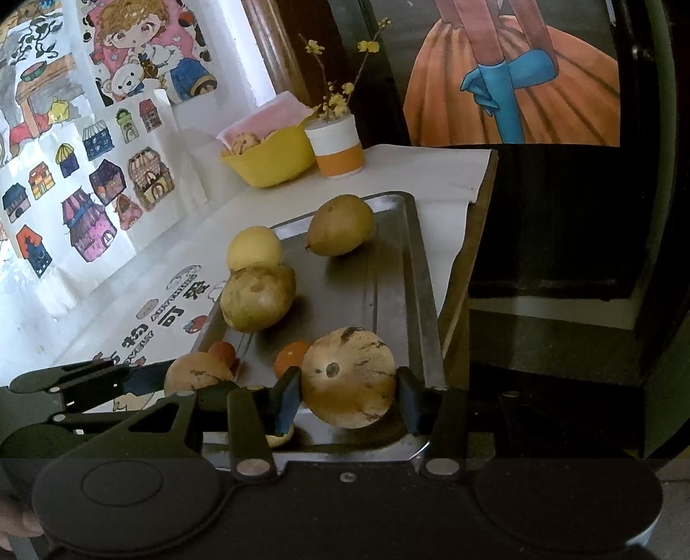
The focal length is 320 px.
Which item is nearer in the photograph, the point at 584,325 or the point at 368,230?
the point at 368,230

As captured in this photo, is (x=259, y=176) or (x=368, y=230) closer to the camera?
(x=368, y=230)

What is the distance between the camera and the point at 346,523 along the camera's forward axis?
4.2 cm

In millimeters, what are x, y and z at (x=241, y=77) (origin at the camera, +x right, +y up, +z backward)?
(-238, 488, -564)

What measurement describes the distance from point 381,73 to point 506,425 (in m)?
0.84

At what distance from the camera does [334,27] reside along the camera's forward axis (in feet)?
1.93

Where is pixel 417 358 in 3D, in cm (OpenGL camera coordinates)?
(3.9, -3.5, -18.0)

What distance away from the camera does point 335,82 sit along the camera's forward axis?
628 mm

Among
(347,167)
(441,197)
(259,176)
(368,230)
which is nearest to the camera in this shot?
(368,230)

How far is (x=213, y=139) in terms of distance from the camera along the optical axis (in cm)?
55.0

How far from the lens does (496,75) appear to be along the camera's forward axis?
1.857 feet

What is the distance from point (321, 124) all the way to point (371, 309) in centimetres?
35.8

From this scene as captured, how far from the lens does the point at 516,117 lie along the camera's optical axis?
621 millimetres

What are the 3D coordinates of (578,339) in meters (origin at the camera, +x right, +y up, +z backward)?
(0.704, -0.127, -0.801)

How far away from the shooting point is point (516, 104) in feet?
1.96

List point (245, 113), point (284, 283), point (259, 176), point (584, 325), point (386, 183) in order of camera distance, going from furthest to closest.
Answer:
point (584, 325), point (245, 113), point (259, 176), point (386, 183), point (284, 283)

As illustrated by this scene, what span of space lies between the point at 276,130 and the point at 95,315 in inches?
17.08

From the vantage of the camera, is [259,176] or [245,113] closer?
[259,176]

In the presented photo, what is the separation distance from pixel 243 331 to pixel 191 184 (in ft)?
1.40

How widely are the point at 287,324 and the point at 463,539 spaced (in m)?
0.23

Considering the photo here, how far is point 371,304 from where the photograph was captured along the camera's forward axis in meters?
0.24

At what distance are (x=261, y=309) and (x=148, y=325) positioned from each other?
0.21 m

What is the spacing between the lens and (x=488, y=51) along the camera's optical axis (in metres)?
0.53
